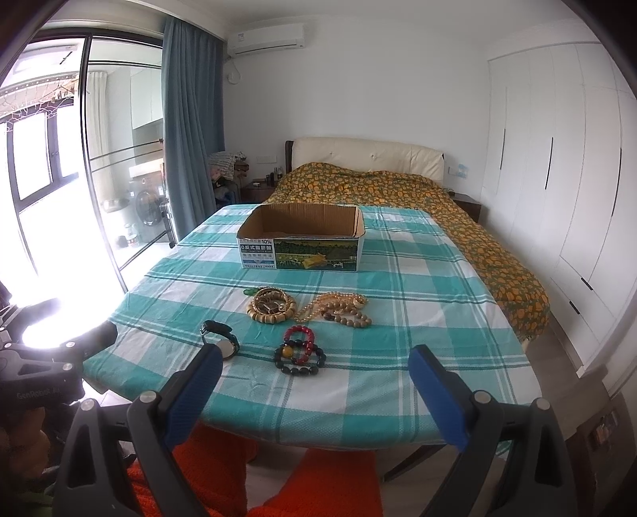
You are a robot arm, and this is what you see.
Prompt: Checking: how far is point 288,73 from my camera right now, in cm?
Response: about 200.6 centimetres

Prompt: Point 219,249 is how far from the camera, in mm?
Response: about 662 millimetres

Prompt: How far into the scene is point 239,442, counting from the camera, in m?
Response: about 0.388 metres

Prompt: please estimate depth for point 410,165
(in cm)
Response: about 226.4 centimetres

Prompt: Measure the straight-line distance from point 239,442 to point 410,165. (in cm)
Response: about 267.2 centimetres

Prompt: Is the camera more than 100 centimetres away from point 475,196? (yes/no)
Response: yes

